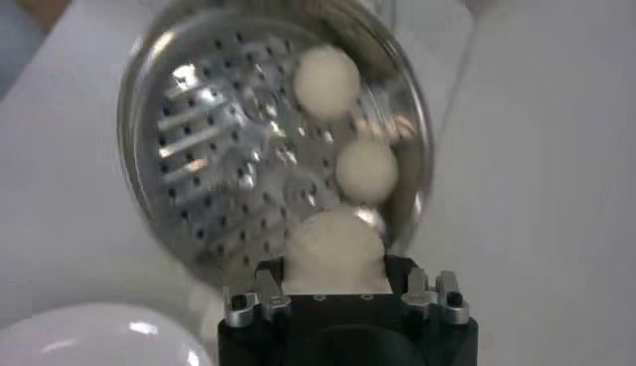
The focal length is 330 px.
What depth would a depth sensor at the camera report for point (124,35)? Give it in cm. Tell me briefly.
Maybe 42.7 centimetres.
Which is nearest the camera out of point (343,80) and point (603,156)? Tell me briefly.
It's point (343,80).
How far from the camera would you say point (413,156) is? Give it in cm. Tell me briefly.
It's about 36.7 centimetres away.
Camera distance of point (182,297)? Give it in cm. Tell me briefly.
That's 43.7 centimetres.
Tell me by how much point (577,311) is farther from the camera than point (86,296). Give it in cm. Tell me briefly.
Roughly 8.1 centimetres.
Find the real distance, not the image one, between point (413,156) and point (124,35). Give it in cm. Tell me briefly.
It comes to 40.3 centimetres.
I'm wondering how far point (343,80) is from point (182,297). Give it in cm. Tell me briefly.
34.6 centimetres
